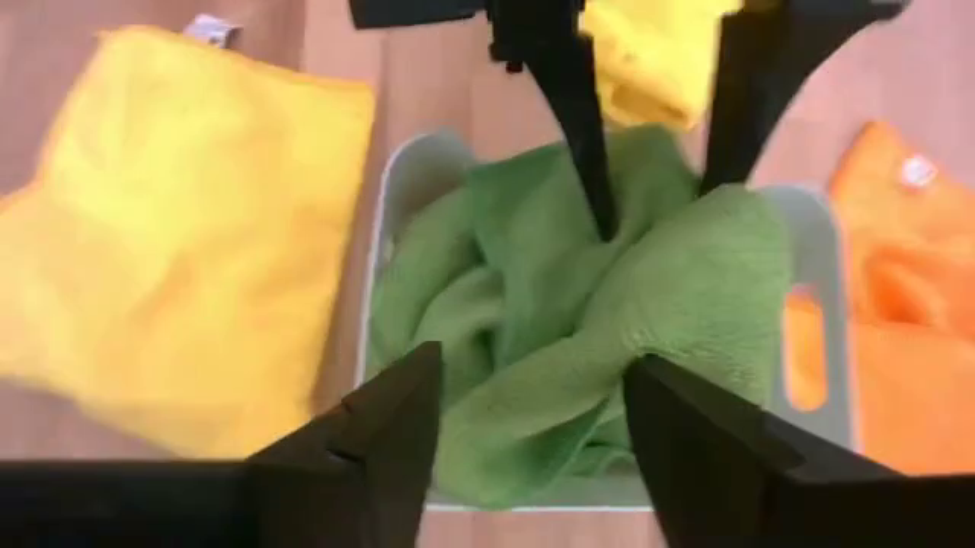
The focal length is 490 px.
(1) How do I reposition the tool tip sideways and up or down so it's aimed at the white plastic bin @ [431, 160]? I need it in millimeters. No need to be exact. Digits only. Positive means right and up.
Solution: (-35, 29)
(2) left shift needed to align gripper with the orange microfiber towel @ [902, 204]? Yes or no?
Solution: no
(3) How far ahead of the fingertips is the white plastic bin @ [431, 160], measured along the gripper's pointing direction? I need it in millimeters. No need to be exact. Digits only.
Solution: 110
